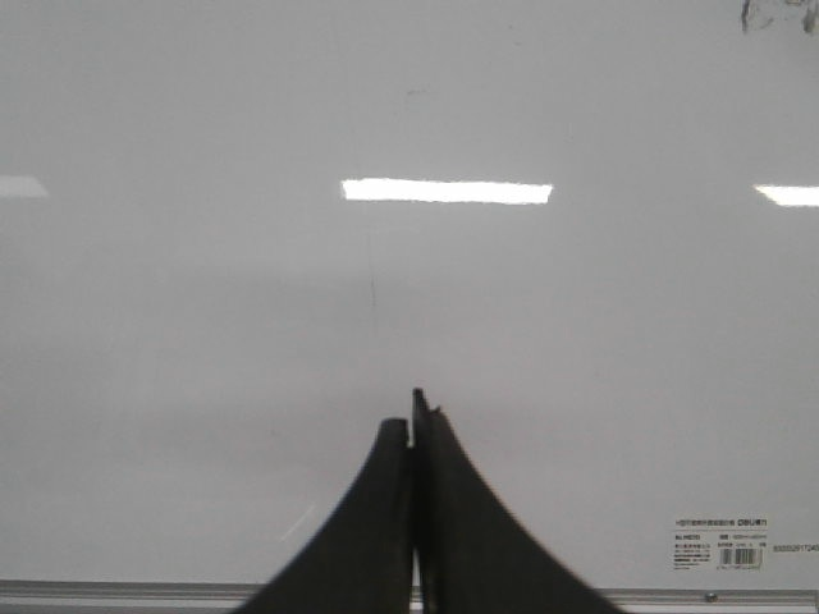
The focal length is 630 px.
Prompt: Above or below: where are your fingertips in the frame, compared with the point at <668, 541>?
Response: above

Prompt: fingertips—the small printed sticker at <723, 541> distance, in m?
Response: 0.284

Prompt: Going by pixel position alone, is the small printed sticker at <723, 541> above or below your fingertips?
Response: below

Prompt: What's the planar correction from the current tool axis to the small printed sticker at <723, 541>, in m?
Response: 0.160 right; 0.165 down

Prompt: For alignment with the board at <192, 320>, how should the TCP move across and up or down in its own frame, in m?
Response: 0.110 left; 0.052 down

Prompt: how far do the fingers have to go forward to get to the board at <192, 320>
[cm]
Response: 18.9

